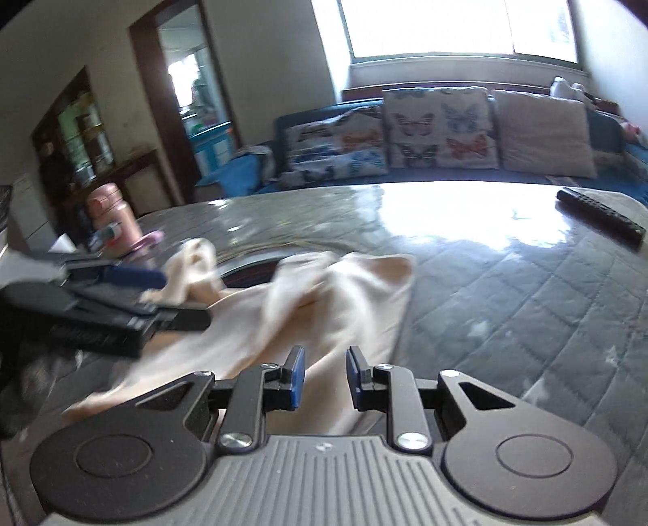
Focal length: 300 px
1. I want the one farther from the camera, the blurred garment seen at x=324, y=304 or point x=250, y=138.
It's point x=250, y=138.
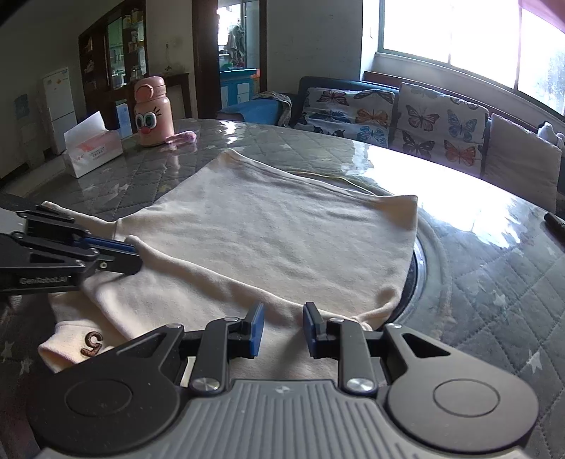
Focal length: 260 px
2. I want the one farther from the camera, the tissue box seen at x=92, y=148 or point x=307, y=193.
It's the tissue box seen at x=92, y=148.
